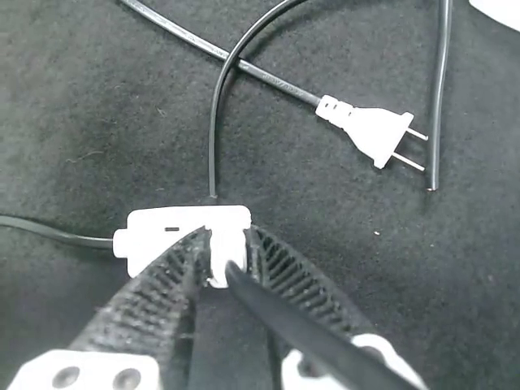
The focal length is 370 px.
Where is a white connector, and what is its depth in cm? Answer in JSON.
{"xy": [376, 130], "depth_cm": 15.6}
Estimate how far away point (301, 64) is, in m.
0.173
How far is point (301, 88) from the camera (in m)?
0.172
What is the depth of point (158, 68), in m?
0.177
